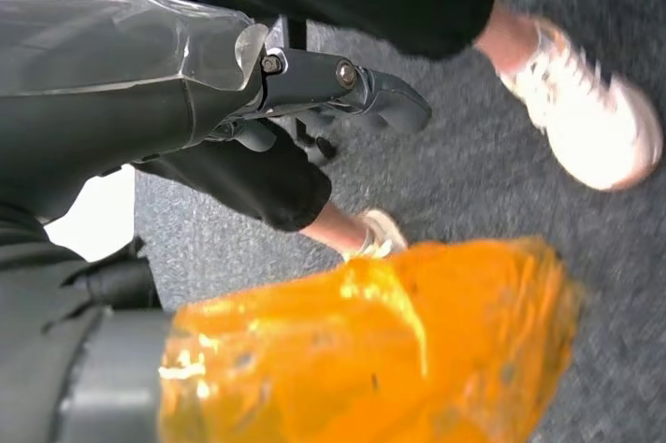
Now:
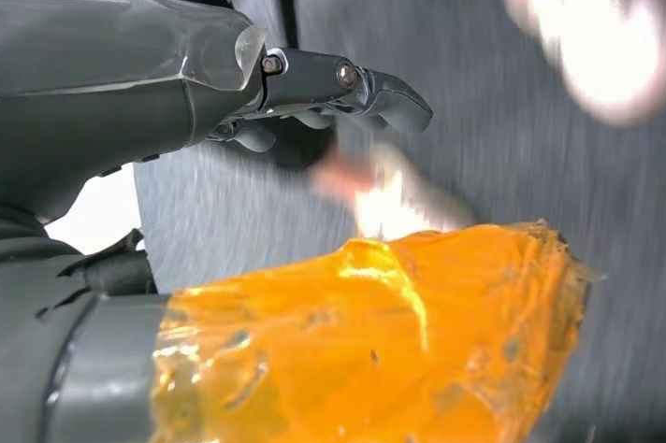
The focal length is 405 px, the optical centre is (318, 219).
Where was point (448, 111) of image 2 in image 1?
[441, 167]
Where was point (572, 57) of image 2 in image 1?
[557, 125]
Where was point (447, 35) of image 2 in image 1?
[443, 96]
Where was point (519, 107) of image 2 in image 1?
[508, 168]
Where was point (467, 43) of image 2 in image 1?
[460, 105]
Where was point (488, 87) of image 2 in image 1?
[479, 147]
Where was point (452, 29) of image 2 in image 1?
[447, 92]
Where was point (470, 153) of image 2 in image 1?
[461, 208]
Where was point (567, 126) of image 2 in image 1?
[552, 188]
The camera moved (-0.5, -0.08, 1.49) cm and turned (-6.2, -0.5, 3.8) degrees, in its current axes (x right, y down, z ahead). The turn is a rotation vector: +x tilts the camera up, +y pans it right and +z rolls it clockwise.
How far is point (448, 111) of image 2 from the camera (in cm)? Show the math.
Same point in image 1: (441, 167)
Lens distortion: small
Without the rotation = (441, 167) rotated by (6.2, 0.5, -3.8) degrees = (442, 113)
Shift in x = 442 − 448 = -6 px, too small to triangulate
Estimated depth ≈ 60.4 cm
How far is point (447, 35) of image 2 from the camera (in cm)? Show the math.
Same point in image 1: (443, 96)
Lens distortion: small
Without the rotation = (443, 96) rotated by (6.2, 0.5, -3.8) degrees = (442, 37)
Shift in x = 442 − 447 = -5 px, too small to triangulate
Estimated depth ≈ 60.8 cm
